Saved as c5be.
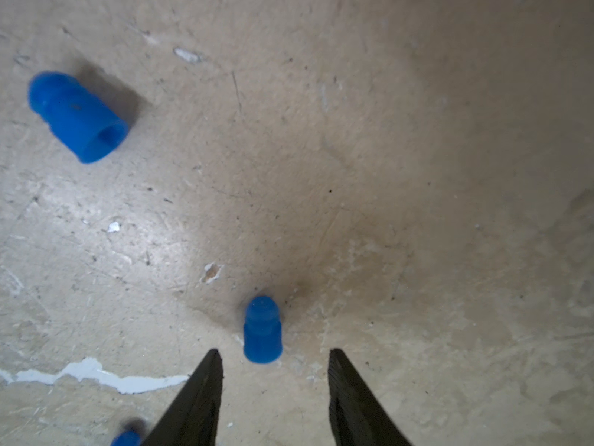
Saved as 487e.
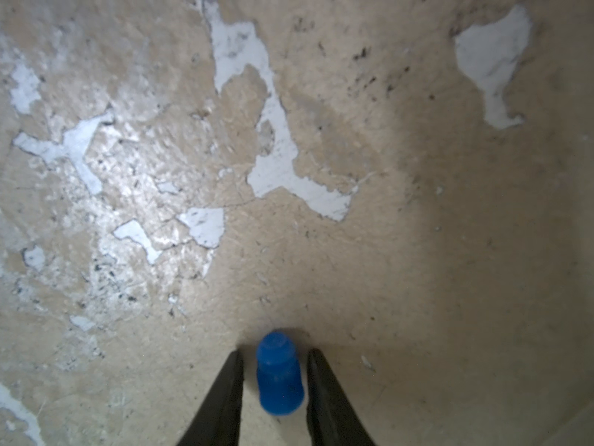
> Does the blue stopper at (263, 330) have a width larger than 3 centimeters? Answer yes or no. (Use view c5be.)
No
